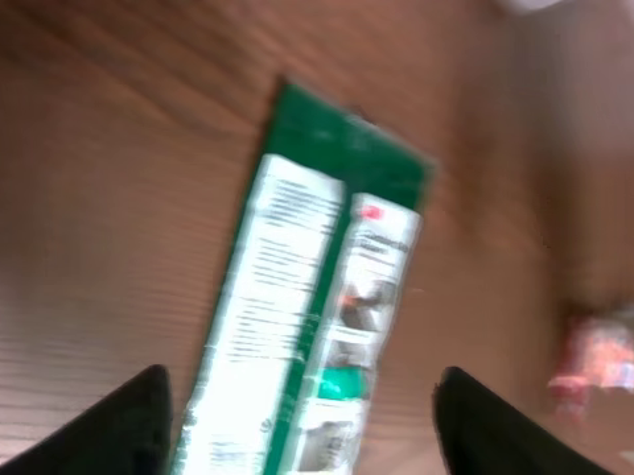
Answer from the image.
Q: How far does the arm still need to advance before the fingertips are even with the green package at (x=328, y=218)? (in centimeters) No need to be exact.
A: 17 centimeters
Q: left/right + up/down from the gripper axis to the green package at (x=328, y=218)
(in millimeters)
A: Right: 17 millimeters, then down: 33 millimeters
